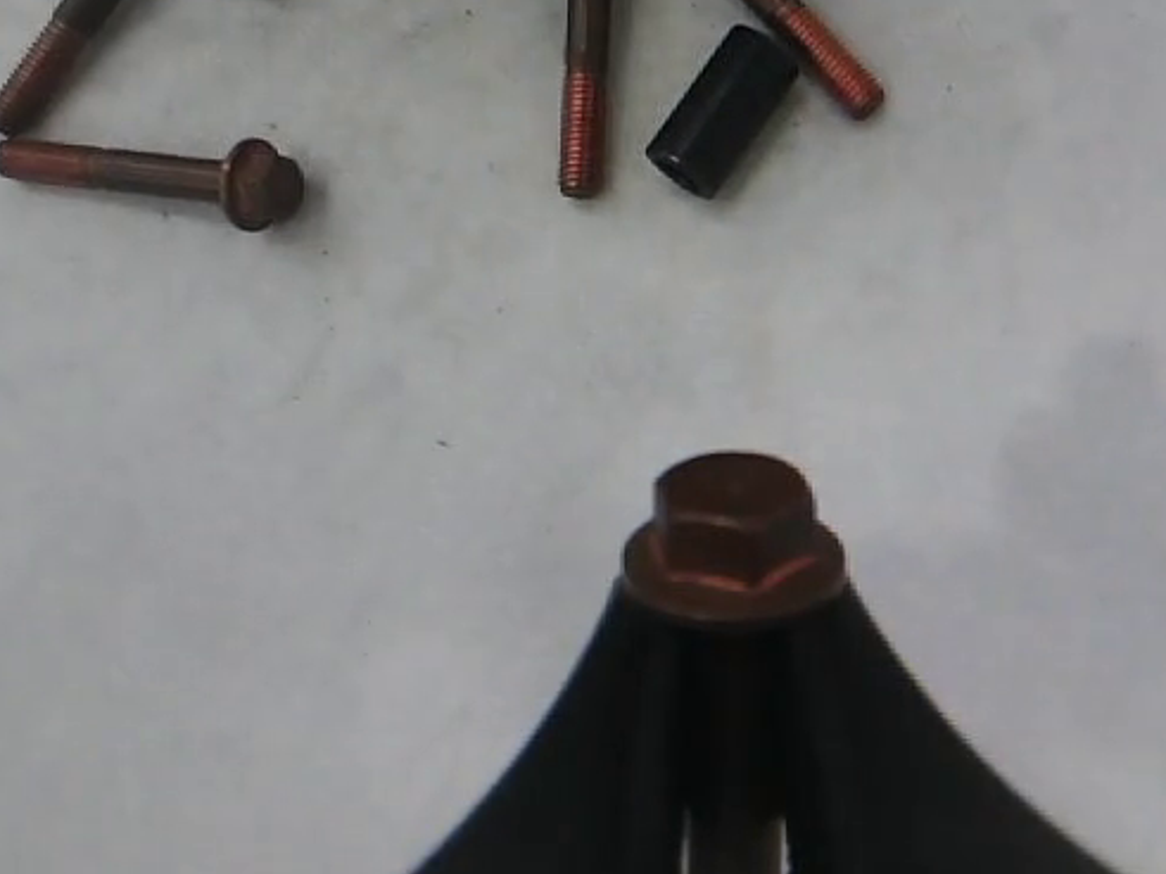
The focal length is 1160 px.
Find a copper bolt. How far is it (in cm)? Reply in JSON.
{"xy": [260, 184], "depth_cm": 24.0}
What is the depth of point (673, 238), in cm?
24.0
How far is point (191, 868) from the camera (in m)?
0.227
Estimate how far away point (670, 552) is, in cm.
10.0
